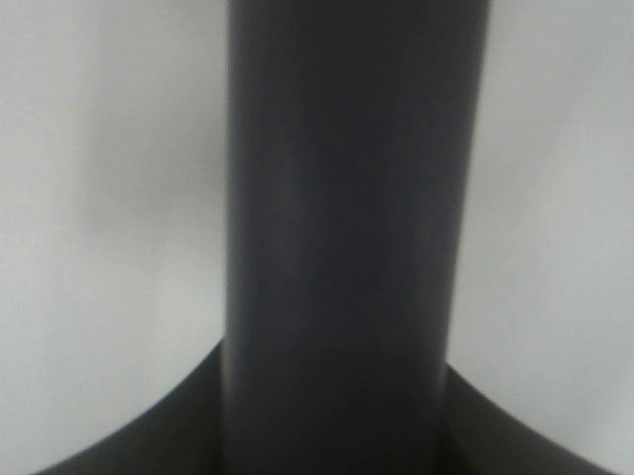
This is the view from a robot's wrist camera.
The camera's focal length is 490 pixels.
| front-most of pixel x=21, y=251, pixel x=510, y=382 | pixel x=21, y=251 |
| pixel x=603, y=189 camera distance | 22 centimeters |
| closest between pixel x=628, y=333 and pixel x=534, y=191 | pixel x=534, y=191 |
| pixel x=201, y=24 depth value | 15 centimeters |
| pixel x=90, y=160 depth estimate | 16 centimeters |
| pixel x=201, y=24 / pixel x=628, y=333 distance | 26 centimeters |
